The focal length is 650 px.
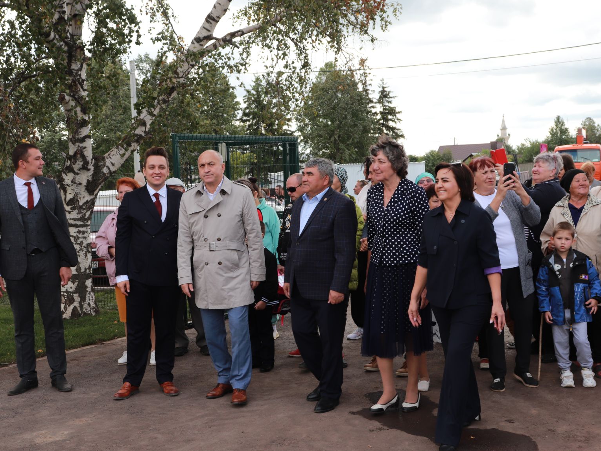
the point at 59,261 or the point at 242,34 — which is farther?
the point at 242,34

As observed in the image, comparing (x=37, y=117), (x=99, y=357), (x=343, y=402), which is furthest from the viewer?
(x=37, y=117)

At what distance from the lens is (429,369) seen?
6.47 metres

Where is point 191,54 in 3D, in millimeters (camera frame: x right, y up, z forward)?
(-1678, 2631, 9912)

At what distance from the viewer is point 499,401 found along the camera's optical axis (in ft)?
17.5

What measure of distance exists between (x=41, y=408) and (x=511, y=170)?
4516 millimetres

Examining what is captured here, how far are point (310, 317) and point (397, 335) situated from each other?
82cm

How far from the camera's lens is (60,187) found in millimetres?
9876

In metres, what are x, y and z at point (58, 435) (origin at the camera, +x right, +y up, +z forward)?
(-1.82, -1.58, 4.86)

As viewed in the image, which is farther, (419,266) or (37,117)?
(37,117)

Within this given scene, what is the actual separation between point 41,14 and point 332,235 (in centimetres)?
553

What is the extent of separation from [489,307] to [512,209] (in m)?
1.54

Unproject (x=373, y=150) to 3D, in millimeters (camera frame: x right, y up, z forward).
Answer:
(586, 602, 5158)

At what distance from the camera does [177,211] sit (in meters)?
5.97

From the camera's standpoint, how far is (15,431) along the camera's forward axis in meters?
4.99

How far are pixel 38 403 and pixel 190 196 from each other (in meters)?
2.27

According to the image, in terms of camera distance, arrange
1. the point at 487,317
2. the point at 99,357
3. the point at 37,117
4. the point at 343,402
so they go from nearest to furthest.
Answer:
the point at 487,317 < the point at 343,402 < the point at 99,357 < the point at 37,117

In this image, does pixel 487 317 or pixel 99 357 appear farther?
pixel 99 357

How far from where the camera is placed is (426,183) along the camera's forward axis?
7042mm

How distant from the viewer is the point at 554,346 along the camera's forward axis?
19.3 ft

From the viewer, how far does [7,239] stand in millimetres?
5952

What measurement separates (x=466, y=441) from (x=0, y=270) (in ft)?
14.2

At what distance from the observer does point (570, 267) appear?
5902 mm
